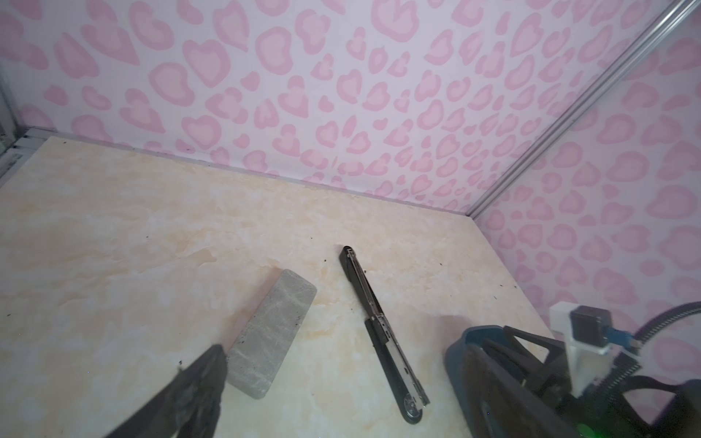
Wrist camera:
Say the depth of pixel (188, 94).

approx. 0.467 m

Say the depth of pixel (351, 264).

approx. 0.485 m

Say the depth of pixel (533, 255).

approx. 0.761 m

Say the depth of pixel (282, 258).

approx. 0.463 m

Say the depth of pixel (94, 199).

approx. 0.390 m

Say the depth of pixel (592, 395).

approx. 0.269 m

